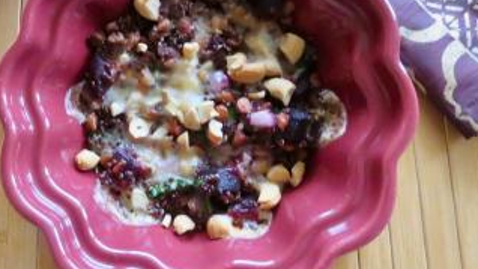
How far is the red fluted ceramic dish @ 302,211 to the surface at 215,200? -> 1.5 in
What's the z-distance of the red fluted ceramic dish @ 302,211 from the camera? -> 17.0 in
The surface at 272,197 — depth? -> 17.4 in
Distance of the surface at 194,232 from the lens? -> 17.4 in
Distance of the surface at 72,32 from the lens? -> 17.6 in
